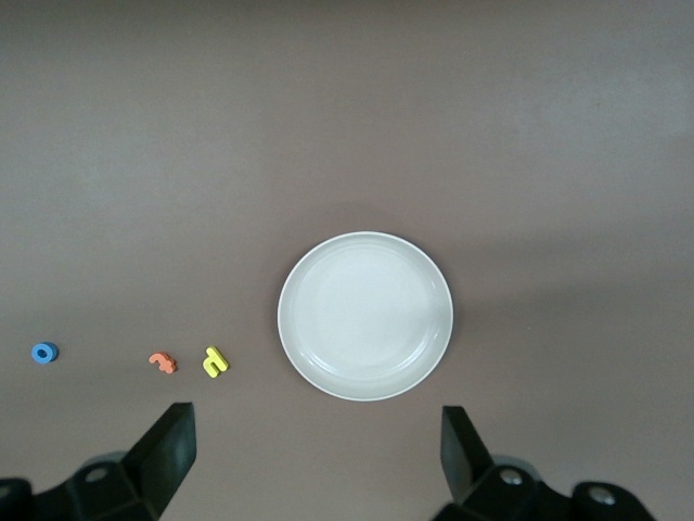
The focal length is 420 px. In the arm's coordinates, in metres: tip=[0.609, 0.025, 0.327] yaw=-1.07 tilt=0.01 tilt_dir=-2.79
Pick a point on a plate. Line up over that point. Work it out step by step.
Plate: pixel (364, 309)
Where the gripper would land: (338, 277)
Error right in the picture ≈ 0.031 m
Error up in the picture ≈ -0.039 m
Picture right, in the arm's axes = (cos(yaw), sin(yaw)) = (cos(-1.07), sin(-1.07)) = (0.480, -0.877)
Picture up, in the arm's axes = (-sin(yaw), cos(yaw)) = (0.877, 0.480)
Move = error right × picture right + error up × picture up = 0.031 × (0.480, -0.877) + (-0.039) × (0.877, 0.480) = (-0.019, -0.046) m
Target = tip + move = (0.609, 0.025) + (-0.019, -0.046) = (0.590, -0.021) m
Length of the move = √((-0.019)² + (-0.046)²) = 0.050 m
Already lined up (within 0.02 m)? 0.050 ≥ 0.02, so no
